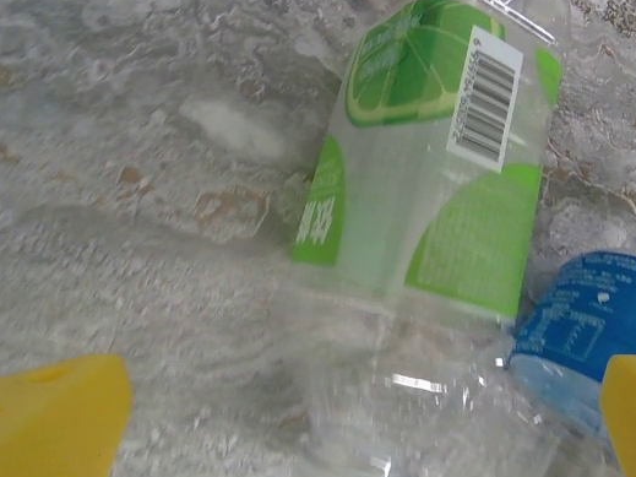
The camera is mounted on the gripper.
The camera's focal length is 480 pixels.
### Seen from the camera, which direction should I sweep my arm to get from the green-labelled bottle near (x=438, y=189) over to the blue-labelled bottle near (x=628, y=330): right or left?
right

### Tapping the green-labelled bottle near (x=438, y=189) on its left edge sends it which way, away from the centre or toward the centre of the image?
away from the centre

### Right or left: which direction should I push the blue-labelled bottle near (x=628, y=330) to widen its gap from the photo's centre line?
right

